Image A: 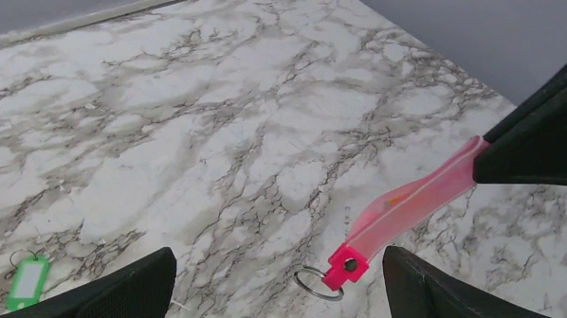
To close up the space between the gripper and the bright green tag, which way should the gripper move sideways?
left
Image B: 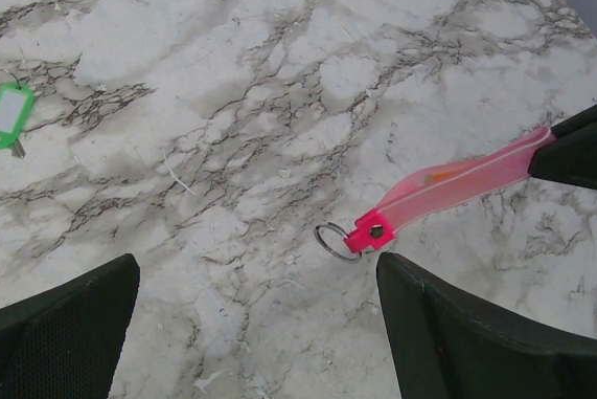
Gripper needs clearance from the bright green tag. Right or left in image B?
right
